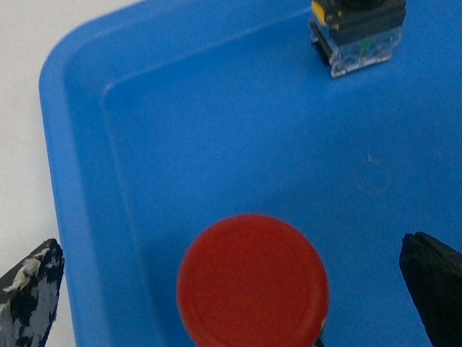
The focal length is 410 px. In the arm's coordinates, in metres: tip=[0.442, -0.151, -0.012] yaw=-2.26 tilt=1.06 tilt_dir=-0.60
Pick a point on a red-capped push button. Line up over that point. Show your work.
Red-capped push button: pixel (253, 293)
Spot straight below the gripper: (232, 251)
Gap right in the image: about 0.005 m
Gap up in the image: about -0.010 m
Image right, in the arm's axes = (cos(yaw), sin(yaw)) = (cos(-2.26), sin(-2.26)) = (-0.636, -0.772)
Image up, in the arm's axes = (-sin(yaw), cos(yaw)) = (0.772, -0.636)
Move = gap right * image right + gap up * image up = 0.005 * (-0.636, -0.772) + (-0.010) * (0.772, -0.636) = (-0.011, 0.003) m
Goal = tip + move = (0.442, -0.151) + (-0.011, 0.003) = (0.431, -0.148) m
Length of the move = sqrt((-0.011)^2 + 0.003^2) = 0.011 m
Lined up to begin with (within 0.02 m)? 0.011 < 0.02, so yes
